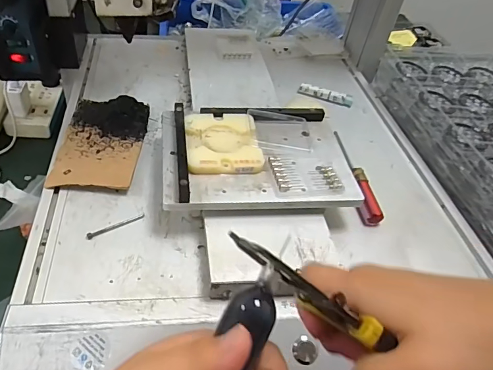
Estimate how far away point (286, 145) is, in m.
0.418
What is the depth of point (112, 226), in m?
0.392
